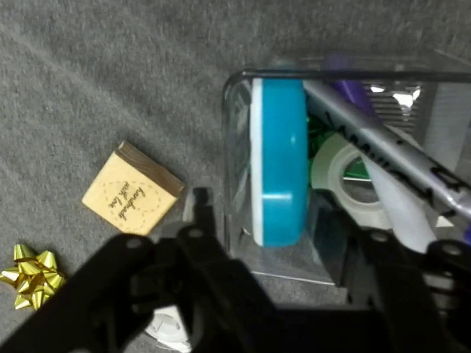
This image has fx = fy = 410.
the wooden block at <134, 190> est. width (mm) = 51
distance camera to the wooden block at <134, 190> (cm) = 27
